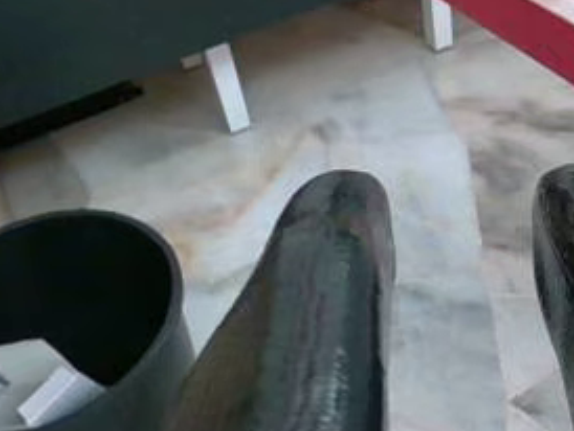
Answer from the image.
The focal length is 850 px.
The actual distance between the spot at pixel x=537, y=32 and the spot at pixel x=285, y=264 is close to 18.6 centimetres.
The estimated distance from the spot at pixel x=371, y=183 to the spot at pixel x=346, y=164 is 125.1 centimetres.
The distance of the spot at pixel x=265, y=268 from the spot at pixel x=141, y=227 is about 82.8 centimetres.
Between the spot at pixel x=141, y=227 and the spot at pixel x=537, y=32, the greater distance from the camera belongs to the spot at pixel x=141, y=227.
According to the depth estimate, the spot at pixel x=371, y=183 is 9.6 centimetres from the camera.
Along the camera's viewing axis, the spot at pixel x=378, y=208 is 8.9 centimetres out.
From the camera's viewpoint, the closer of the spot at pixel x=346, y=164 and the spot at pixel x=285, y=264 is the spot at pixel x=285, y=264.
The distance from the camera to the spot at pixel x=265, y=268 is 7.6 centimetres.
